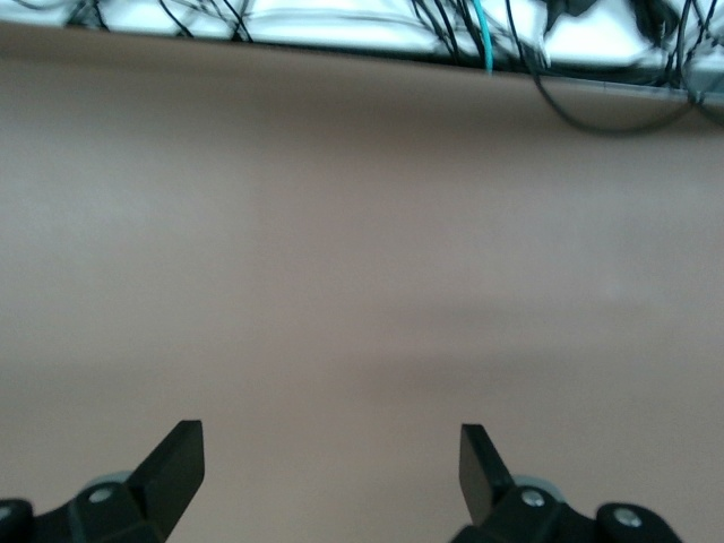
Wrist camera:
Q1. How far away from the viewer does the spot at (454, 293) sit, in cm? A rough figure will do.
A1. roughly 57 cm

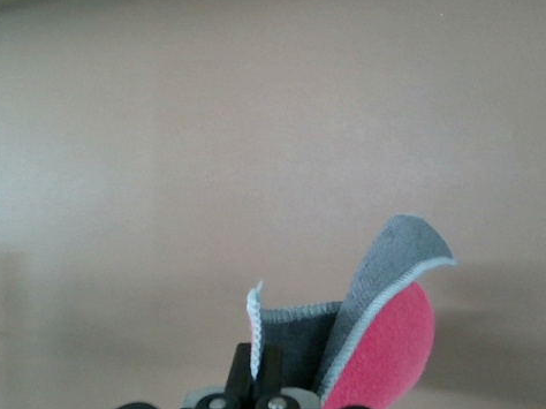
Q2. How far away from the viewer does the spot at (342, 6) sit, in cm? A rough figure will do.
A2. roughly 54 cm

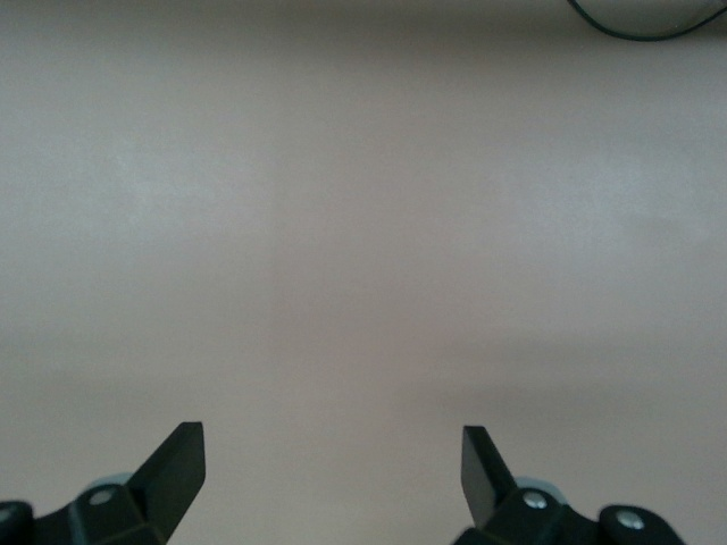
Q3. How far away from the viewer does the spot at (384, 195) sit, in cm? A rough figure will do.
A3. roughly 57 cm

